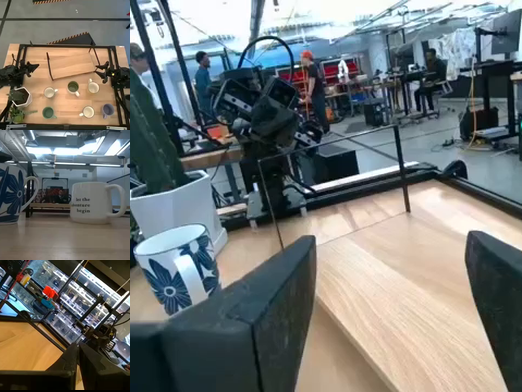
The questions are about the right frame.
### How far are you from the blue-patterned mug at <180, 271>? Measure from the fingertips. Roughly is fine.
35cm.

